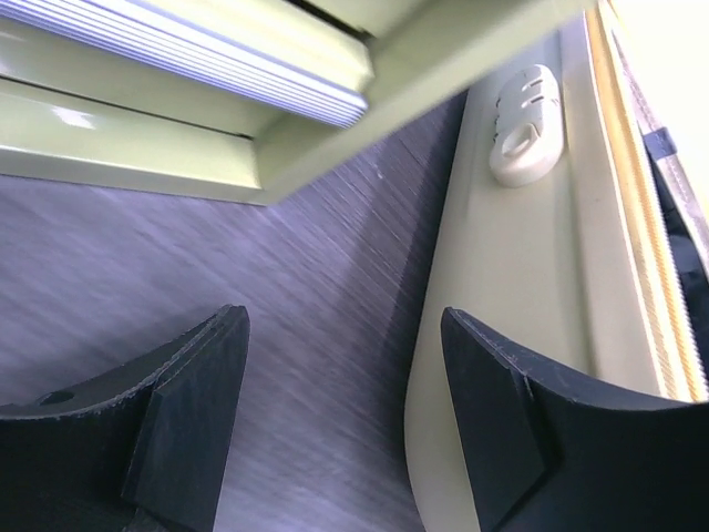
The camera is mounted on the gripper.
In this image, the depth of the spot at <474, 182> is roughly 9.2in.
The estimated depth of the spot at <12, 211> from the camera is 4.7in.
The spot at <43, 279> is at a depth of 4.7in.
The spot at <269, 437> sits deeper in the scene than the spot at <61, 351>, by 1.5in.
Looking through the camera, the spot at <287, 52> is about 4.0in away.
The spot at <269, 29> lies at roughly 3.8in from the camera.
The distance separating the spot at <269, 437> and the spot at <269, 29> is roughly 5.1in.
